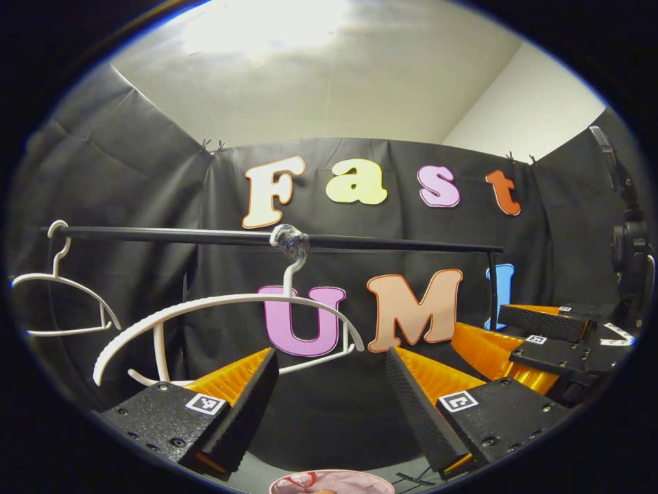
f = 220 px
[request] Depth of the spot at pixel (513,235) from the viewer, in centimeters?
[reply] I'd say 74.2 cm.
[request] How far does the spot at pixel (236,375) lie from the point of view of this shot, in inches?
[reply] I'd estimate 3.9 in.
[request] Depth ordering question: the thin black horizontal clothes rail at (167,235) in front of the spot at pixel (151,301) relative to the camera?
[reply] Yes
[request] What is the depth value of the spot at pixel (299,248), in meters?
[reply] 0.253 m from the camera.
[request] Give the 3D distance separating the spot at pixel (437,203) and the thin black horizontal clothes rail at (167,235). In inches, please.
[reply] Roughly 36.2 in.
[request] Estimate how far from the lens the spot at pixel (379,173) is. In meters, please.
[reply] I'd estimate 0.845 m.
